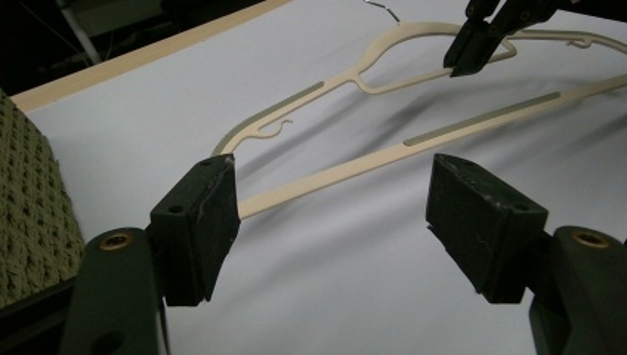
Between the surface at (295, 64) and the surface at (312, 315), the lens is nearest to the surface at (312, 315).
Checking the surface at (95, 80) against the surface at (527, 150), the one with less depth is the surface at (527, 150).
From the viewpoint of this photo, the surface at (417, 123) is 31.0 centimetres away.
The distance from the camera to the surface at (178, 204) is 7.5 centimetres.
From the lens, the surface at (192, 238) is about 7.3 centimetres away.
